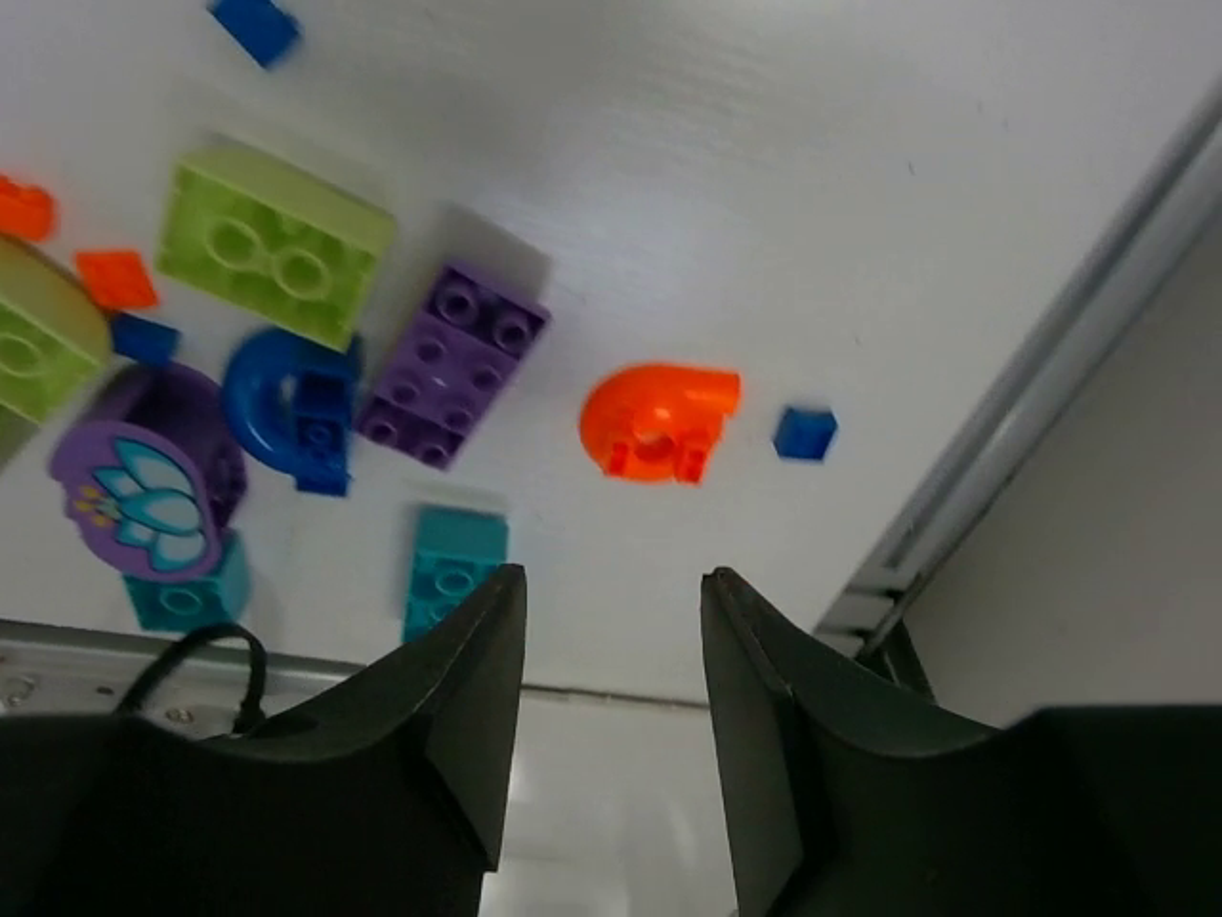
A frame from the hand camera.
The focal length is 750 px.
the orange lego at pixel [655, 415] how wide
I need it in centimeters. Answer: 4.4 centimeters
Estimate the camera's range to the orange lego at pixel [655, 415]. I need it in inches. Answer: 9.2 inches
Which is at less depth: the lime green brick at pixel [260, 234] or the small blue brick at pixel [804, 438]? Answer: The lime green brick
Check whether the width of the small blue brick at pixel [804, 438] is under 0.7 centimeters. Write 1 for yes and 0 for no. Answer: 0
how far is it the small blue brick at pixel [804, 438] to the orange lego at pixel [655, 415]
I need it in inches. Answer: 2.0 inches
